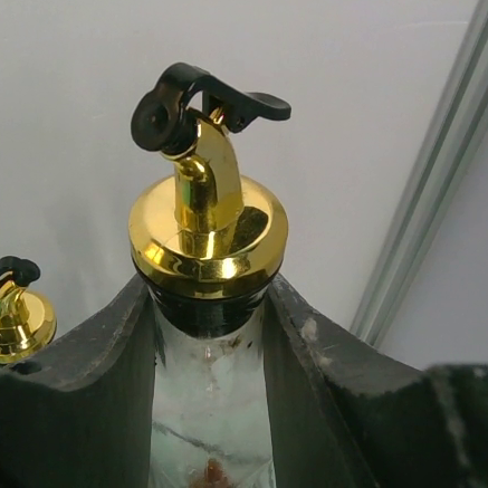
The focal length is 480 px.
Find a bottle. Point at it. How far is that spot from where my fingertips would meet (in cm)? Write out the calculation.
Where the fingertips would meet: at (211, 277), depth ≈ 14.9 cm
Bottle: at (207, 217), depth ≈ 9.7 cm
Forward = object depth - fingertip depth = 9.7 - 14.9 = -5.2 cm
Right of the fingertips ≈ -0.1 cm
Down from the fingertips ≈ -1.8 cm
Distance = √(forward² + right² + down²) = √((-5.2)² + (-0.1)² + (-1.8)²) = 5.5 cm
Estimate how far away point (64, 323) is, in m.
0.475
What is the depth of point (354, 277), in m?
0.565
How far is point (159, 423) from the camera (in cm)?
14.3
